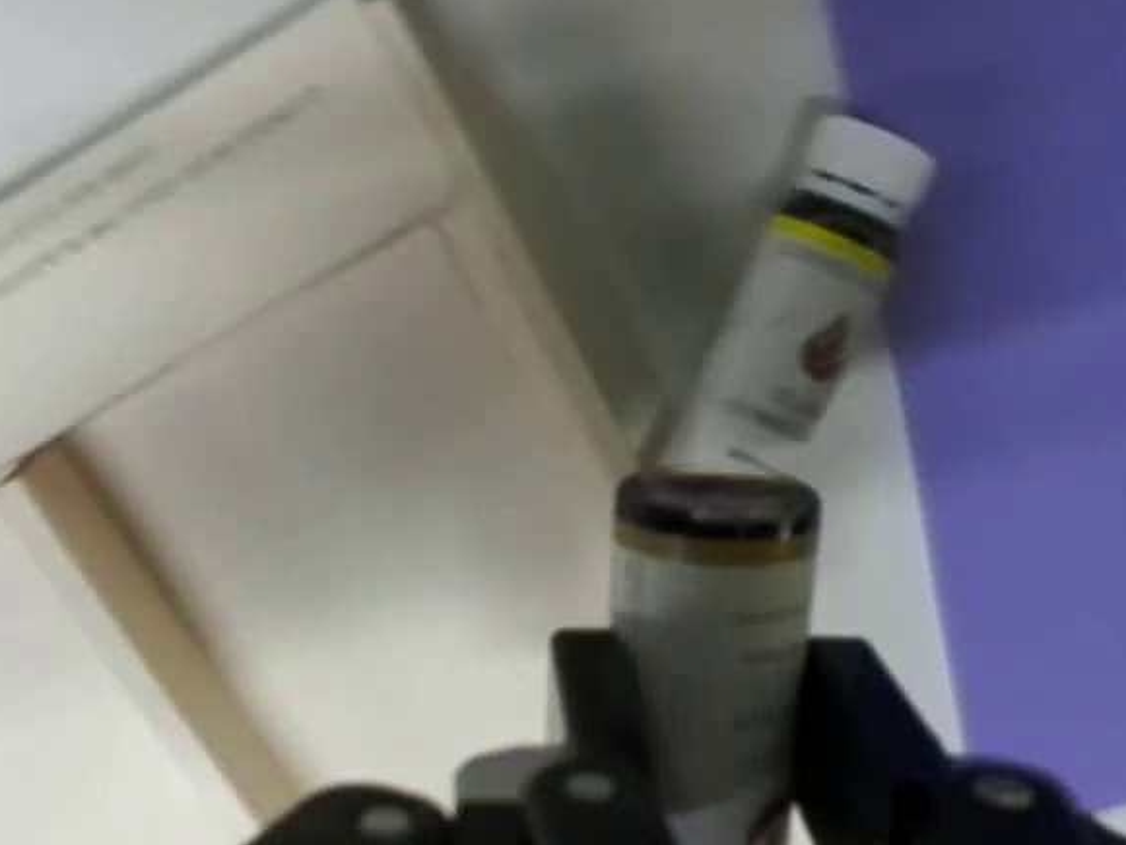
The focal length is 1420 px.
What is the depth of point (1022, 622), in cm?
30.0
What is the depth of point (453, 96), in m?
0.255
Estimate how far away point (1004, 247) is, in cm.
27.7
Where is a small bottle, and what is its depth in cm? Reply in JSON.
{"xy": [820, 270], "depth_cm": 25.1}
